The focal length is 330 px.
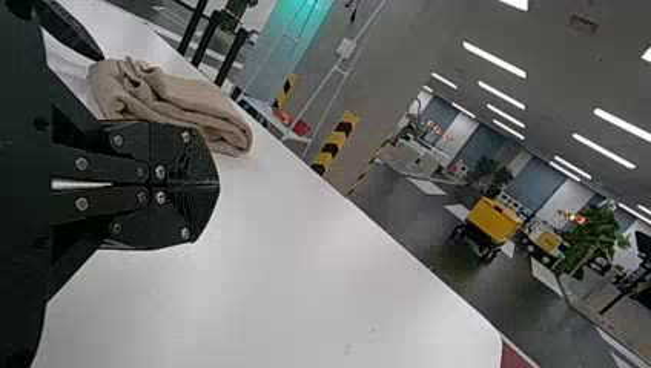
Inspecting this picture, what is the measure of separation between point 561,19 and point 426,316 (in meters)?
4.260

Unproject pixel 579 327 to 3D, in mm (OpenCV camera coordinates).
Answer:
(3343, 1947, 4432)

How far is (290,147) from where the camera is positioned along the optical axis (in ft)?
8.597

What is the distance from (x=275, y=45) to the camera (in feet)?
8.952

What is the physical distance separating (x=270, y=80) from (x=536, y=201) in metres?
7.384

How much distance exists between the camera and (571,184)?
24.559 ft

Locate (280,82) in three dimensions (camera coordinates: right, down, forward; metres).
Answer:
(-0.419, -0.839, 2.772)

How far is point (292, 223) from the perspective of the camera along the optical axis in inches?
17.91

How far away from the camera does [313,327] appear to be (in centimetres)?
31.0

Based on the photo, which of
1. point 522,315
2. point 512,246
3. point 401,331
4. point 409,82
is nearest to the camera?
point 401,331

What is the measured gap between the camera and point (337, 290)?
379 millimetres

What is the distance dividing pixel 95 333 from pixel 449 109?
806.4 centimetres

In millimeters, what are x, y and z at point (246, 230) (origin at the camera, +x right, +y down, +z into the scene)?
(-97, 56, 385)

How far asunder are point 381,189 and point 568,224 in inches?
222.43

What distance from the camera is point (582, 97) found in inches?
197.06

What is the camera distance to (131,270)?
0.255 meters

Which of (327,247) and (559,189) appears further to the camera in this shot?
(559,189)

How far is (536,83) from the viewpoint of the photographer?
561.2 centimetres

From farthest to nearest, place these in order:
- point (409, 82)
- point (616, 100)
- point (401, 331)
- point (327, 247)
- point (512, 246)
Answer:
1. point (512, 246)
2. point (616, 100)
3. point (409, 82)
4. point (327, 247)
5. point (401, 331)

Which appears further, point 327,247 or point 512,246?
point 512,246

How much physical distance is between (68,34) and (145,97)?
0.714ft

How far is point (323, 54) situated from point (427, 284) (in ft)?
7.637
